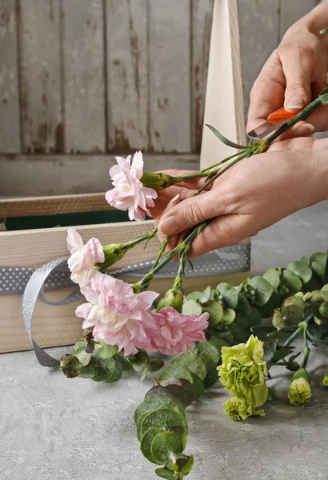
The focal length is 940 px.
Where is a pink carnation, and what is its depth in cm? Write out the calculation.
Pixel: (118, 314)
Endpoints: (84, 286), (150, 342)
Size in the image = sqrt((150 - 84)**2 + (342 - 286)**2) = 87 px
Physical size ~ 6.1 cm
Depth = focal length * physical size / size in the image = 940 * 6.1 / 87 = 65.9 cm
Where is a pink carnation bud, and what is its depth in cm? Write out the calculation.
Pixel: (130, 188)
Endpoints: (122, 158), (138, 219)
Size in the image = sqrt((138 - 122)**2 + (219 - 158)**2) = 63 px
Physical size ~ 4.8 cm
Depth = focal length * physical size / size in the image = 940 * 4.8 / 63 = 71.6 cm
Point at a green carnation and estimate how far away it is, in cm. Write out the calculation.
Pixel: (245, 371)
Endpoints: (239, 343), (254, 407)
Size in the image = sqrt((254 - 239)**2 + (407 - 343)**2) = 66 px
Physical size ~ 5.2 cm
Depth = focal length * physical size / size in the image = 940 * 5.2 / 66 = 74.1 cm
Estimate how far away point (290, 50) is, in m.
0.94
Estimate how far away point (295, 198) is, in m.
0.80
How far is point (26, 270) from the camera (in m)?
0.92
